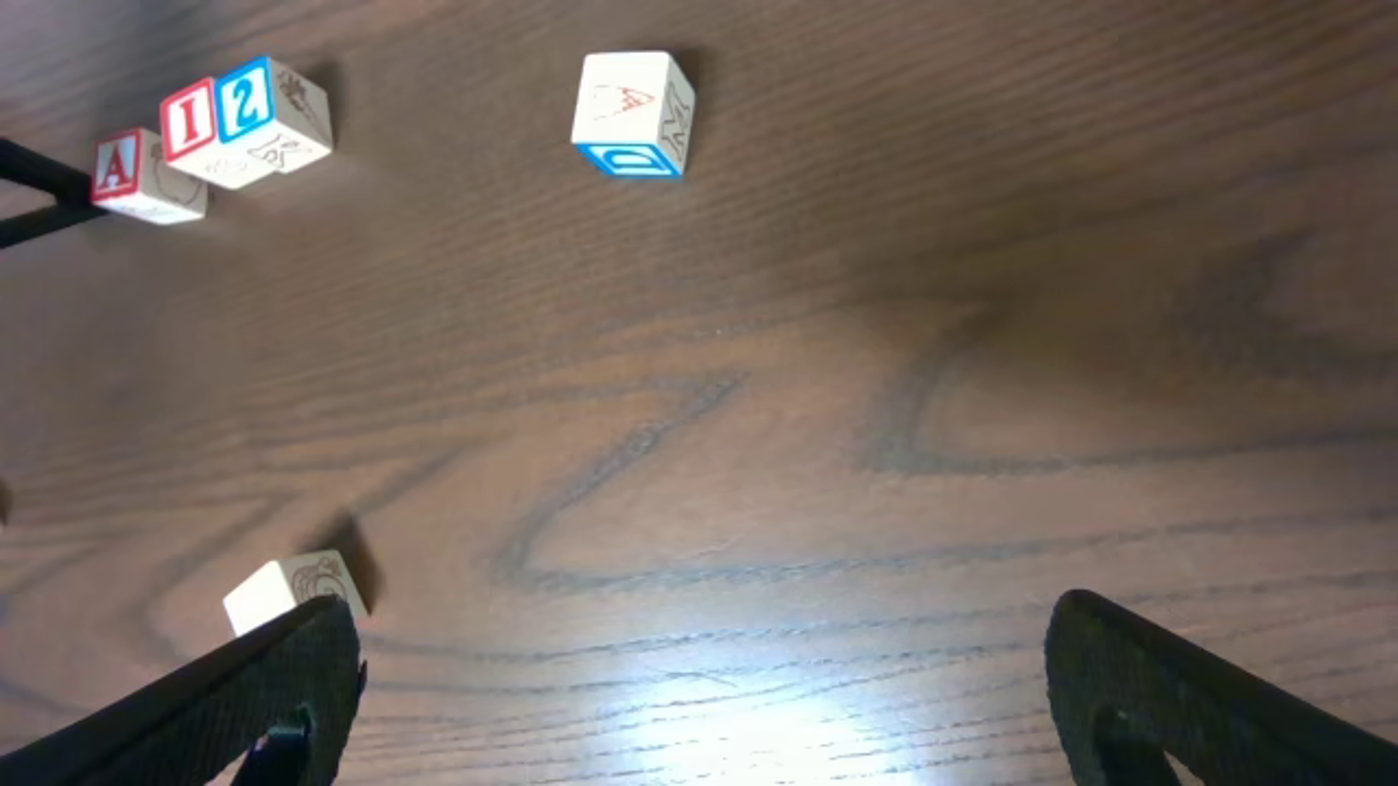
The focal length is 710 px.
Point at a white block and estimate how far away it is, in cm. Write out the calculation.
Position in the image: (634, 118)
Endpoints: (629, 176), (637, 52)
Apparent size = √((637 - 629)² + (176 - 52)²) = 124 px
Real size ≈ 3.9 cm
Depth = focal length · real size / apparent size = 710 · 3.9 / 124 = 22.3 cm
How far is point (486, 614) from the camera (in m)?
0.256
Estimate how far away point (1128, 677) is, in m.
0.078
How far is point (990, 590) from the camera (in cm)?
20.4
